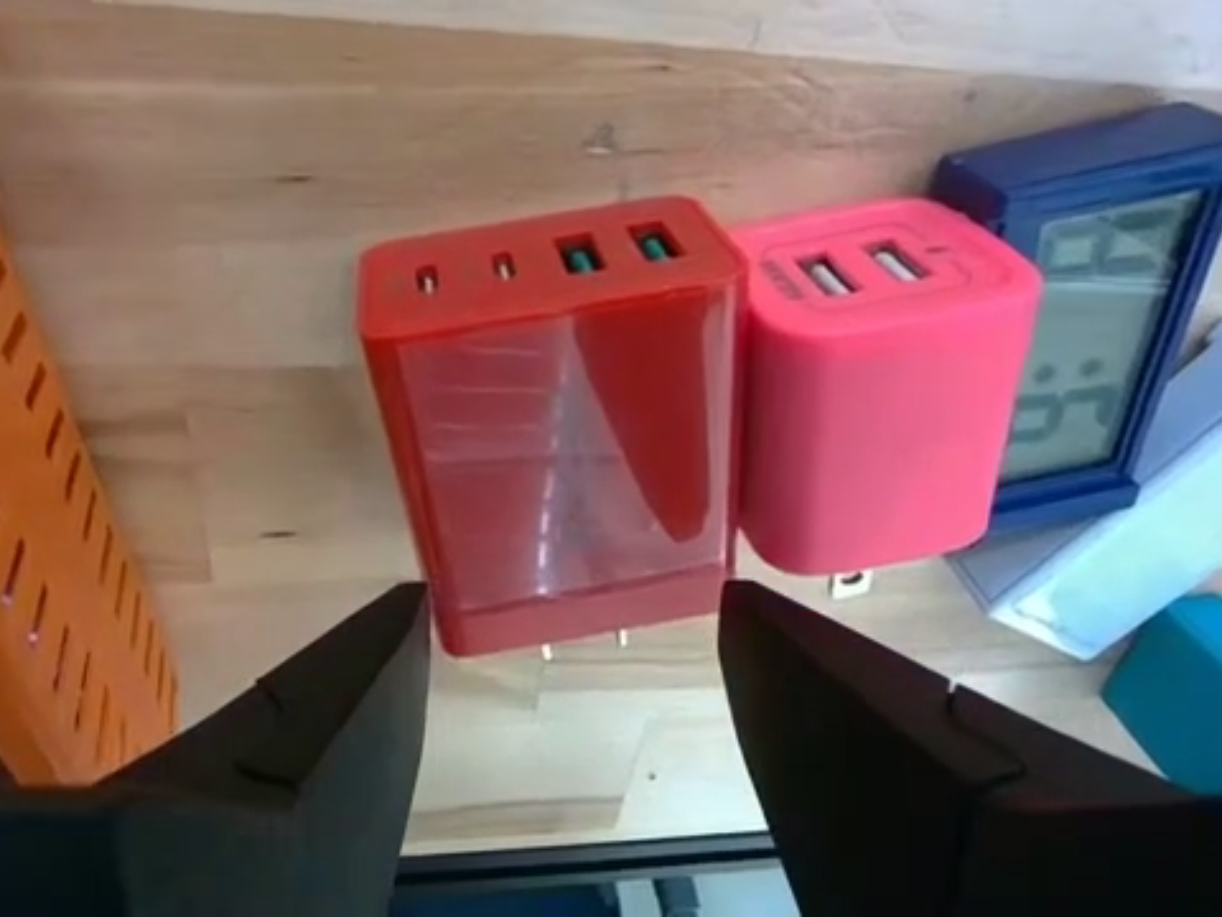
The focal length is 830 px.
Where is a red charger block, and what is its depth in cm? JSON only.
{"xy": [546, 322], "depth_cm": 9.1}
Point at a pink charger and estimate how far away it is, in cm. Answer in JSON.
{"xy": [892, 294], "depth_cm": 9.4}
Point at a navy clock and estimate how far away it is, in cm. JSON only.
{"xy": [1106, 192], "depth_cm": 10.2}
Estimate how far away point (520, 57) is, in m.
0.094
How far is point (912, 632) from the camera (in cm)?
17.1
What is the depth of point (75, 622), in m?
0.103
